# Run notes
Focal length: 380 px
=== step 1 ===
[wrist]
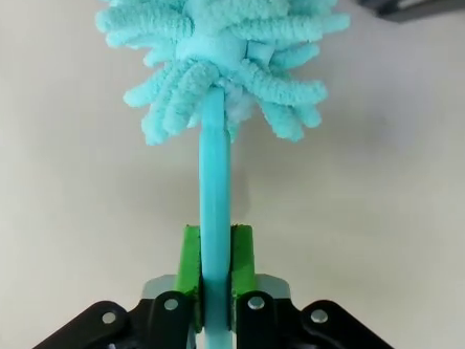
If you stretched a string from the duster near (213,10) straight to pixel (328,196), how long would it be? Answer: About 143 millimetres.
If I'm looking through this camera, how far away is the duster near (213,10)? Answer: About 92 millimetres.
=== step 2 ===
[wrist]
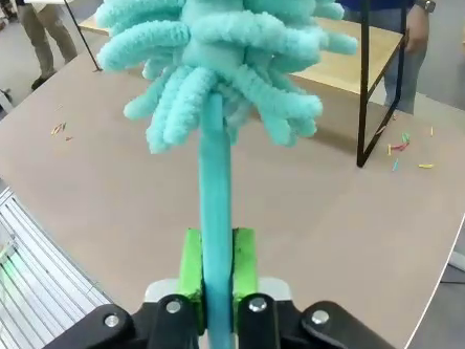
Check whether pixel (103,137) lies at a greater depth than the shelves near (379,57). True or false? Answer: True.
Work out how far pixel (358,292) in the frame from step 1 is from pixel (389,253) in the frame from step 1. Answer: About 33 millimetres.
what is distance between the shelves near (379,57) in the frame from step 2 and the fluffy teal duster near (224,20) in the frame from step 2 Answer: About 574 millimetres.
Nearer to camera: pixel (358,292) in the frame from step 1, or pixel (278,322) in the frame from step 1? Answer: Pixel (278,322) in the frame from step 1.
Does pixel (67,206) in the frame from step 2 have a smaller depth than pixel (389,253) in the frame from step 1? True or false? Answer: False.
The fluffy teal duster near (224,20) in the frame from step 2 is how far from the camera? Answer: About 90 millimetres.
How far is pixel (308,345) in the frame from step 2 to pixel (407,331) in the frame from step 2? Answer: About 473 millimetres.
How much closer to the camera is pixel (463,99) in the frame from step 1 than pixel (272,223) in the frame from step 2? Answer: 442 millimetres.
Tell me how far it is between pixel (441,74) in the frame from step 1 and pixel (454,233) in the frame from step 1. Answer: About 99 millimetres.
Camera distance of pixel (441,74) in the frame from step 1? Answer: About 180 millimetres.
